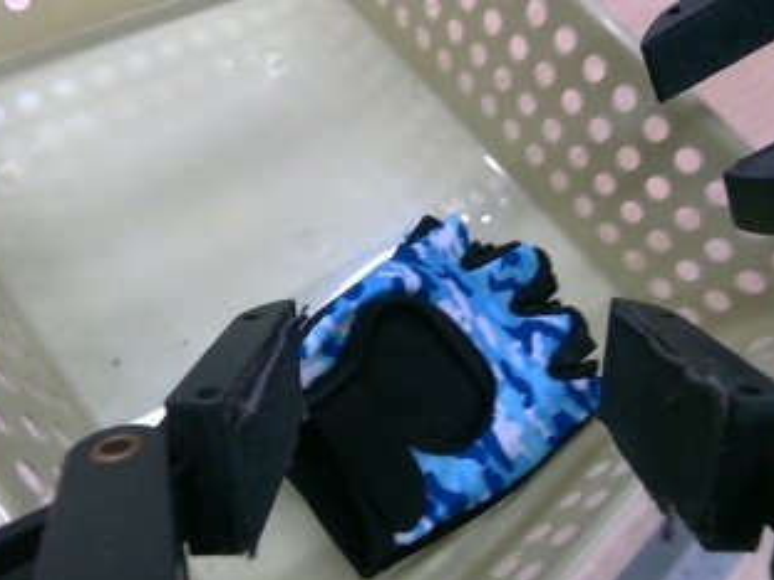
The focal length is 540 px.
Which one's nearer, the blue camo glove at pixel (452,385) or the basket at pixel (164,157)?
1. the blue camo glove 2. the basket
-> 1
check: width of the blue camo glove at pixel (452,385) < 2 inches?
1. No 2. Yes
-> 1
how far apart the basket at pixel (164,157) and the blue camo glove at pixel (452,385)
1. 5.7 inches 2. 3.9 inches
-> 1
